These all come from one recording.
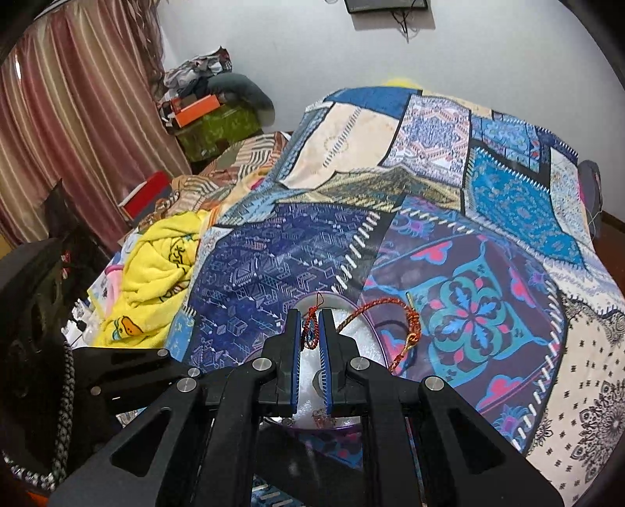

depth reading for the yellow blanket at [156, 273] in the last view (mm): 412
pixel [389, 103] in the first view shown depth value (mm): 490
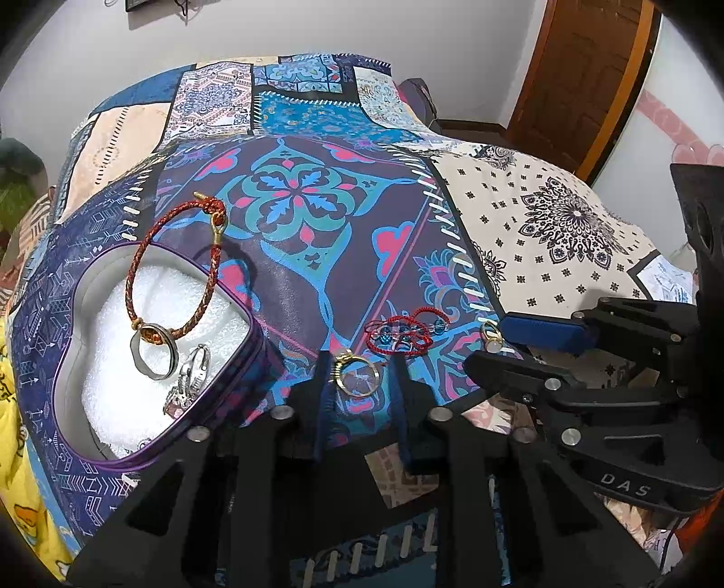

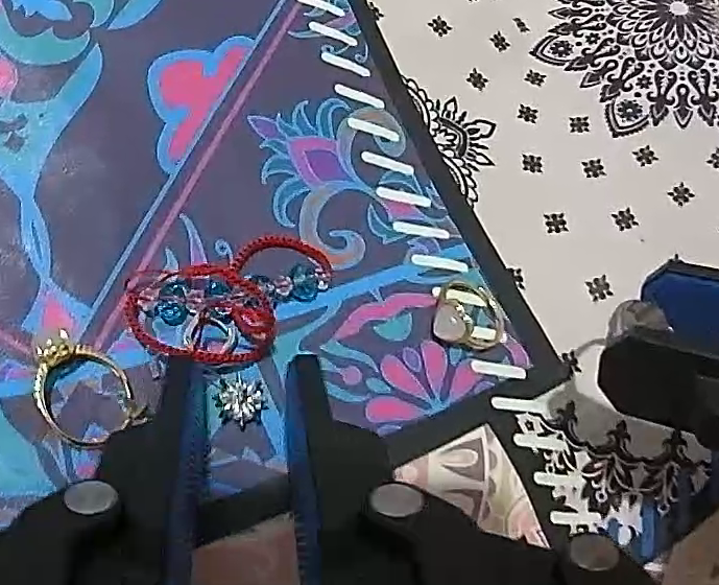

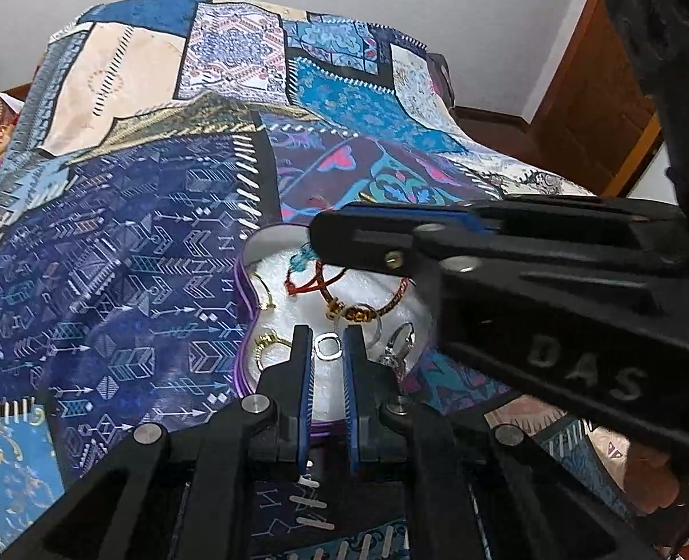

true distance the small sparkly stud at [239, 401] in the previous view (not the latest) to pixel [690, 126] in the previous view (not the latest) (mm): 149
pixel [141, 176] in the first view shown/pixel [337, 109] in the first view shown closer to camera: pixel [337, 109] in the first view shown
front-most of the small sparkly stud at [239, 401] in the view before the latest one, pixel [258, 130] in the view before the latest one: small sparkly stud at [239, 401] in the view before the latest one
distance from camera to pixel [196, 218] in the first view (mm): 479
